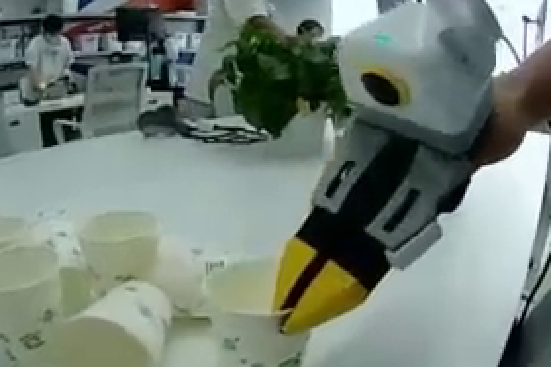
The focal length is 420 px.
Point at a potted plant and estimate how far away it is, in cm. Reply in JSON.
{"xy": [285, 85], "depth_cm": 84.3}
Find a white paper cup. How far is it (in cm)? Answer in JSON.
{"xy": [106, 350], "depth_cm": 25.0}
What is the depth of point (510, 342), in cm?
29.5
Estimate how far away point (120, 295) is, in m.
0.283
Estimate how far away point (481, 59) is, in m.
0.166
